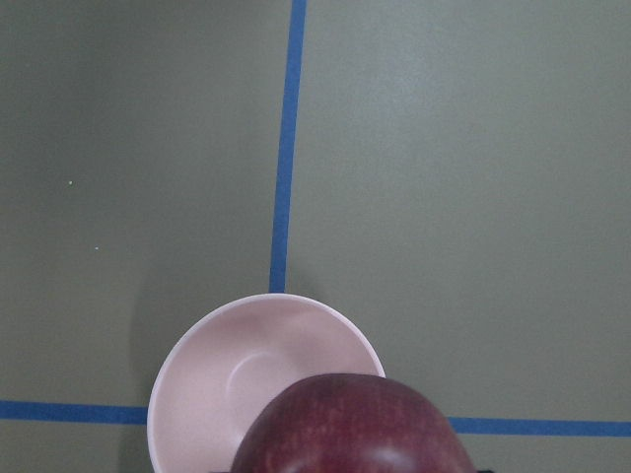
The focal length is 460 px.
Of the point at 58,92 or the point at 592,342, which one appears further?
the point at 592,342

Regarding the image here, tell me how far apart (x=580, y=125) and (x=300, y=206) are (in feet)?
0.724

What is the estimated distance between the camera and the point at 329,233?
0.301m

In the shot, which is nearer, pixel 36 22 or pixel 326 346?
pixel 326 346

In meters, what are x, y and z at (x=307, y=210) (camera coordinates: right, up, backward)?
(-0.006, 0.018, -0.300)

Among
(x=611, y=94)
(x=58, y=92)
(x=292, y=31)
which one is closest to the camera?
(x=58, y=92)

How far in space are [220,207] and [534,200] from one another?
22.1 cm

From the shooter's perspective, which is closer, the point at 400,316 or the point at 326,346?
the point at 326,346

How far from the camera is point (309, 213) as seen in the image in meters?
0.300

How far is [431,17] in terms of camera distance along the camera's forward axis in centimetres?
33.2

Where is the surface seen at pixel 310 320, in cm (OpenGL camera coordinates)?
(-0.3, -4.7, -25.9)

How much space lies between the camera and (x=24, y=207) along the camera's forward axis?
27.5 centimetres

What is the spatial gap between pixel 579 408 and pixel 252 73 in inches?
12.55

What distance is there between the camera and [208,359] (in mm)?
252

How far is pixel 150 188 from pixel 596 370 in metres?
0.327

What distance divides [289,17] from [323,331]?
213 millimetres

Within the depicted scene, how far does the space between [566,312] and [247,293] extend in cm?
22.2

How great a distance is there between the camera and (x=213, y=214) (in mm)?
291

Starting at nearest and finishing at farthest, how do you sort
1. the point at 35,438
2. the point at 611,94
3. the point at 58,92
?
the point at 35,438 < the point at 58,92 < the point at 611,94

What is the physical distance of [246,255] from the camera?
29.1cm

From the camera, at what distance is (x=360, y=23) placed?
12.70 inches

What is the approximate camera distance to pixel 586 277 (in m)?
0.327

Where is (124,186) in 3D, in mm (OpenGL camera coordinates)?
(-119, 32, -285)
